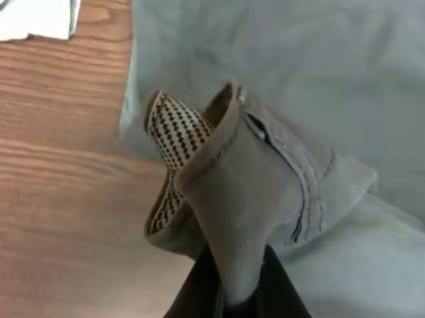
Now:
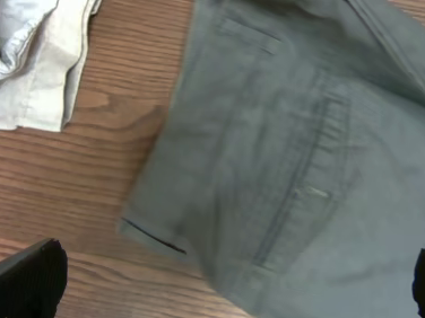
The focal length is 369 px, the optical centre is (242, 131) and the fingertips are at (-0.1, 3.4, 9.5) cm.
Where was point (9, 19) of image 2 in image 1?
out of view
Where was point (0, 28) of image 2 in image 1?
out of view
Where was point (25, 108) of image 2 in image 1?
[34, 18]
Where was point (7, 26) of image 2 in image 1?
out of view
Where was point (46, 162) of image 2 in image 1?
[54, 72]
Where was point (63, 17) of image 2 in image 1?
out of view
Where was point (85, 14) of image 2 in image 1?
out of view
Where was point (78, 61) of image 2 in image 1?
out of view
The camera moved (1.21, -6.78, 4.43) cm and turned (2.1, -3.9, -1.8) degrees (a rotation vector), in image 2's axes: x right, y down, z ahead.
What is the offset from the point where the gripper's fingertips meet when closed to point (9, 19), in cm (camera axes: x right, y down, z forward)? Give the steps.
Same point in image 1: out of view, so can't triangulate
Depth by eye: about 24.5 cm
Right of the camera: about -15.7 cm
Down from the camera: about -7.6 cm
Offset = (right, down, depth) - fingertips = (-15.7, -7.6, 24.5) - (-0.1, 3.4, 9.5) = (-15.6, -11.0, 15.0) cm
Between the fingers? no
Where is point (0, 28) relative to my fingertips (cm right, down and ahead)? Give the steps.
Same point in image 1: out of view, so can't triangulate
Depth by eye: about 24.3 cm
Right of the camera: about -16.2 cm
Down from the camera: about -6.9 cm
Offset = (right, down, depth) - fingertips = (-16.2, -6.9, 24.3) - (-0.1, 3.4, 9.5) = (-16.1, -10.3, 14.8) cm
Between the fingers? no
